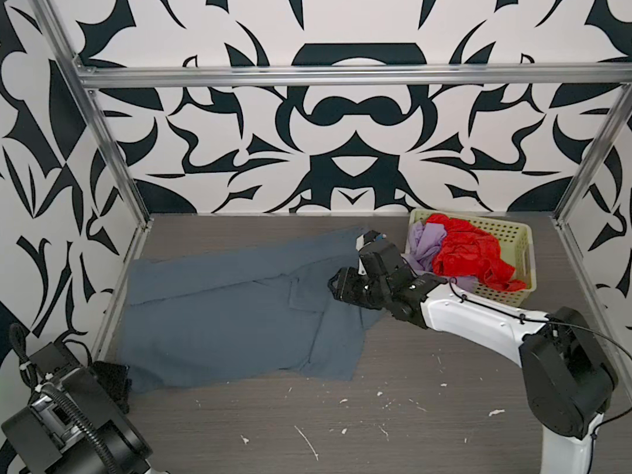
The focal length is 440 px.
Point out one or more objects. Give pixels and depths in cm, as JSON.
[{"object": "grey t shirt", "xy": [270, 303], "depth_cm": 105.1}, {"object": "pale green plastic basket", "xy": [515, 240], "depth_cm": 114.0}, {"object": "red t shirt", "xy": [466, 251], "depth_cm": 100.3}]
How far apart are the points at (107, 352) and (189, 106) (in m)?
0.593
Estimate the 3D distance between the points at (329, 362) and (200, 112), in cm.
64.5
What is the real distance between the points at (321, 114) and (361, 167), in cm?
18.2
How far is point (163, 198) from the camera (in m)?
1.232
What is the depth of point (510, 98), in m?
1.017
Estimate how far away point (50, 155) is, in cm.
90.8
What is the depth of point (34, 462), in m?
0.440
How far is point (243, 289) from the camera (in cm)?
106.6
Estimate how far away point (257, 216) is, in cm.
124.3
